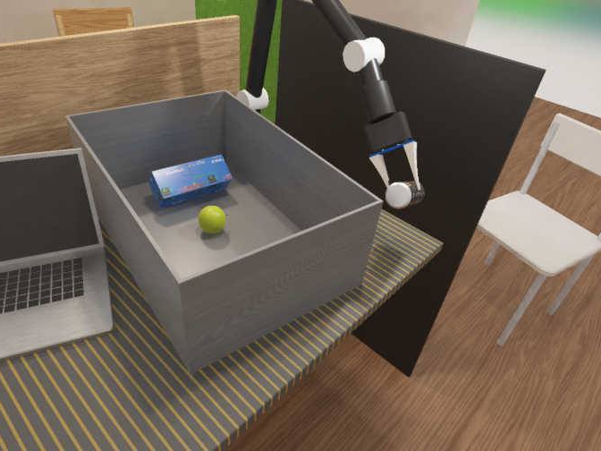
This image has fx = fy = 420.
Of the box located at (x=190, y=181) and the can located at (x=403, y=194), the one farther from the camera is the box.
The camera is separated from the point at (x=189, y=293) by 598 mm.
Of the point at (x=166, y=199) and the point at (x=243, y=319), the one with the larger depth is the point at (x=166, y=199).
The distance from the camera to the point at (x=232, y=189) comes out to 1154 mm.
The point at (x=105, y=234) has a depth from the camera of 966 mm.
Measured from the camera, the point at (x=600, y=167) is 1674 mm away.
